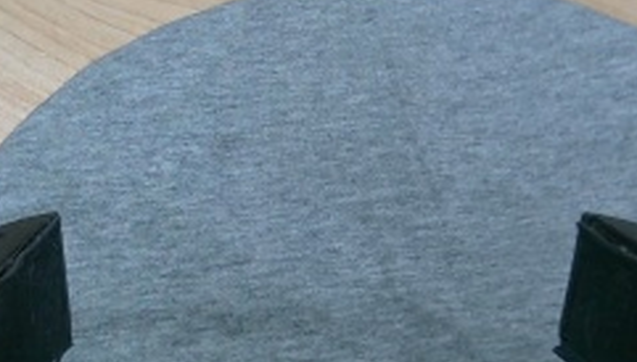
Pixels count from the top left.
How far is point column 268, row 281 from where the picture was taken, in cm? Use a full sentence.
From the viewpoint of this photo, point column 268, row 281 is 13.1 centimeters away.
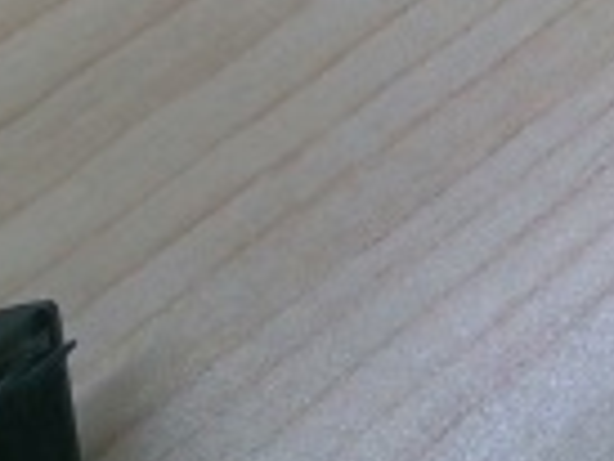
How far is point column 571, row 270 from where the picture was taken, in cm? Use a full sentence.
From the viewpoint of this photo, point column 571, row 270 is 10.2 centimeters away.
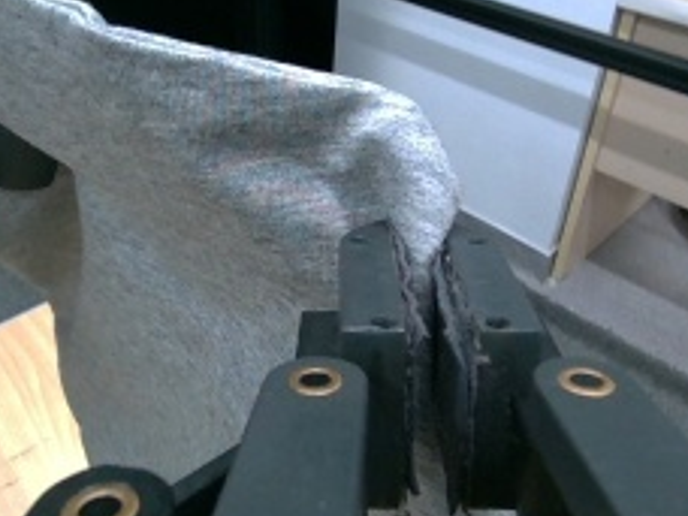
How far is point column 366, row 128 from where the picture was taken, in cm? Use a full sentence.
From the viewpoint of this photo, point column 366, row 128 is 9.5 centimeters away.
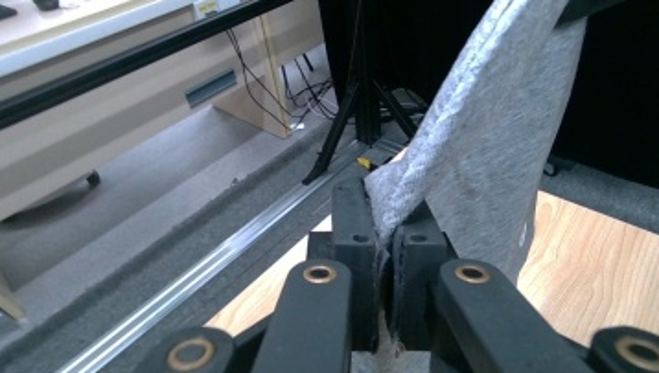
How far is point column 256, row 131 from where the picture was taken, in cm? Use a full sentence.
From the viewpoint of this photo, point column 256, row 131 is 185.6 centimeters away.
